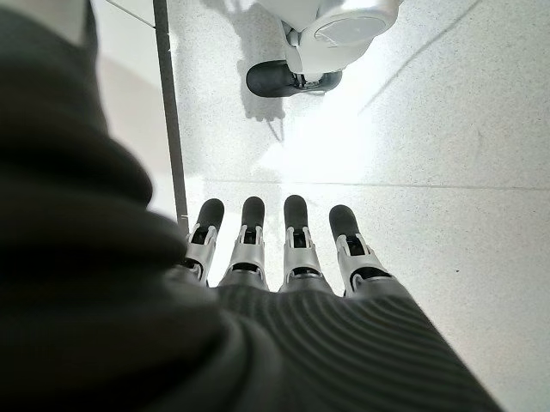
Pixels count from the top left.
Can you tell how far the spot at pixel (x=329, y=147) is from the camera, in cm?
50.6
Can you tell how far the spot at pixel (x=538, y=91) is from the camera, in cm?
42.6
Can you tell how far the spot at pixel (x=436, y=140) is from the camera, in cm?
47.1
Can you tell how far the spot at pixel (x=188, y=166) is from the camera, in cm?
56.1
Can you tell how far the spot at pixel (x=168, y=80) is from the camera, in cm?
49.4
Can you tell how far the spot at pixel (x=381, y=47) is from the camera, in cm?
44.2
